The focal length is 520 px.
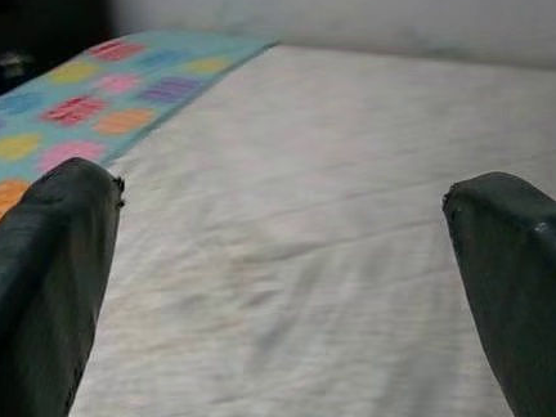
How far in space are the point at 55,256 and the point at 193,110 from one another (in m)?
1.126

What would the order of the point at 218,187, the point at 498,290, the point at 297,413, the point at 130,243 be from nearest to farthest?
the point at 498,290 → the point at 297,413 → the point at 130,243 → the point at 218,187

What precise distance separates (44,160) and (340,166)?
571mm

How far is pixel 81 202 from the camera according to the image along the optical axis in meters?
0.081

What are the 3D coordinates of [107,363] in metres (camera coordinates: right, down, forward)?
(-0.195, 0.176, 0.604)

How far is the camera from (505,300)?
87 millimetres

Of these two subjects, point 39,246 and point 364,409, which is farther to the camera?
point 364,409

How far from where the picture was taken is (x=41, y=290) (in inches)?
2.57

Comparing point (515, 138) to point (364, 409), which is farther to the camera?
point (515, 138)

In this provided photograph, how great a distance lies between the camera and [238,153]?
985 mm

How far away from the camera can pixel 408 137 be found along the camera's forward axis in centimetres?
100.3

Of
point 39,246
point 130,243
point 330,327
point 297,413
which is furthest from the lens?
point 130,243

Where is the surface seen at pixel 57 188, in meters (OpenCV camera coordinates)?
(-0.035, -0.003, 0.081)

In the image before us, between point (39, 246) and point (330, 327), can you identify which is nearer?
point (39, 246)

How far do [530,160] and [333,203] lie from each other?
14.01 inches

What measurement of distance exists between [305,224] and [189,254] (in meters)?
0.178

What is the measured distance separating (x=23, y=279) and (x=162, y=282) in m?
0.663

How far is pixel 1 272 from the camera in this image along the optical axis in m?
0.063

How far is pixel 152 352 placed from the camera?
24.23 inches

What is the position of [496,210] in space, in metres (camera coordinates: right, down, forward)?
(0.035, 0.000, 0.088)

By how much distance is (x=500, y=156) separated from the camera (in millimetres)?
931

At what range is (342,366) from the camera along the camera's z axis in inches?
23.27

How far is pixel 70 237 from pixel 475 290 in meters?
0.070
